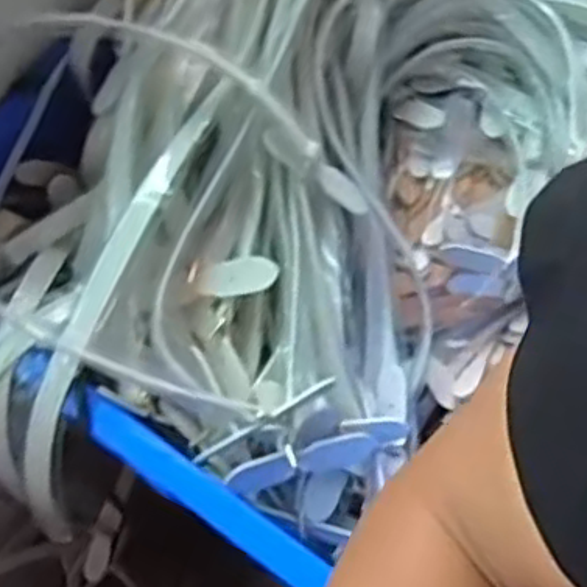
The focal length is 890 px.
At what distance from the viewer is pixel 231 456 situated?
538 millimetres

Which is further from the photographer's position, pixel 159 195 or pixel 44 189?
pixel 44 189

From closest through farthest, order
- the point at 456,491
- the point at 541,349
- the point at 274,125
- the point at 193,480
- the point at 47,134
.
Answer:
1. the point at 541,349
2. the point at 456,491
3. the point at 193,480
4. the point at 274,125
5. the point at 47,134

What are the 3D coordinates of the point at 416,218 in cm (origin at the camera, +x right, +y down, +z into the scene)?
(8.9, -5.5, 65.3)

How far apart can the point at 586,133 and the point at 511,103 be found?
83 millimetres

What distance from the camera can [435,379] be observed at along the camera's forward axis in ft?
2.10

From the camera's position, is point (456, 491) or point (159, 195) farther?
point (159, 195)

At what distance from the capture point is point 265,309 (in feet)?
1.83

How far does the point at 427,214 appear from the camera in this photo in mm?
654

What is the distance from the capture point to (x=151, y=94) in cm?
52.4

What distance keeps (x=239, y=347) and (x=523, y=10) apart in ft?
1.01

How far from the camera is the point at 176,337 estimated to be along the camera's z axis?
0.53 metres

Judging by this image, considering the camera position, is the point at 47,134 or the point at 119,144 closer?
the point at 119,144

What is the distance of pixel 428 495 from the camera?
341mm

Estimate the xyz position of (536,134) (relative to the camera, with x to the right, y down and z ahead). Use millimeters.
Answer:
(176, -116, 653)

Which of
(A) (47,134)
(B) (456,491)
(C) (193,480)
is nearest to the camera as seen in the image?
(B) (456,491)

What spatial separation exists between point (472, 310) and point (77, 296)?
286 mm

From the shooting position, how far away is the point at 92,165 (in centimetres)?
59.0

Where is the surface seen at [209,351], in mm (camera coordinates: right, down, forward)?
(-50, 33, 533)

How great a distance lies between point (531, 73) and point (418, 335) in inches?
8.24

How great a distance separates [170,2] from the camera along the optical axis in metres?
0.54

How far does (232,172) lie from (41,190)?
0.14m

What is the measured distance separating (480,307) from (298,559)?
25.7cm
